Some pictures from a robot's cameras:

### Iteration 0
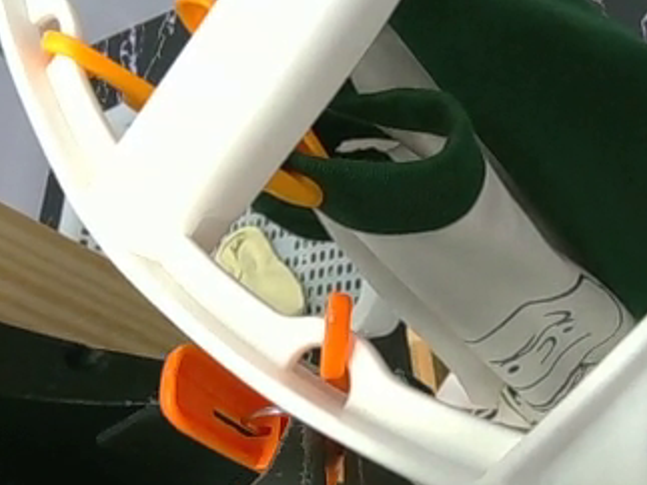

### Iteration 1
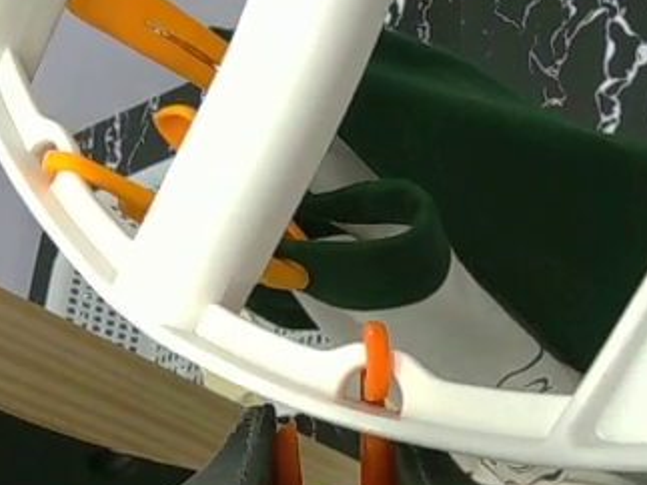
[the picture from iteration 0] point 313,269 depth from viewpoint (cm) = 68.7
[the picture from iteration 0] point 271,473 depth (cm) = 10.9
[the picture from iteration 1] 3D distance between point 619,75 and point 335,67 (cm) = 55.1
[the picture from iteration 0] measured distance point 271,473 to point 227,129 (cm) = 5.5
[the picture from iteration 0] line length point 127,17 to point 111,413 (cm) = 90.7
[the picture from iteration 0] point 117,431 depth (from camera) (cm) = 18.0
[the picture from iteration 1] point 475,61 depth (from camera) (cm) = 72.3
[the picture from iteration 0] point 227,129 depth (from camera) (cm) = 12.9
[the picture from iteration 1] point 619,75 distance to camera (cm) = 62.8
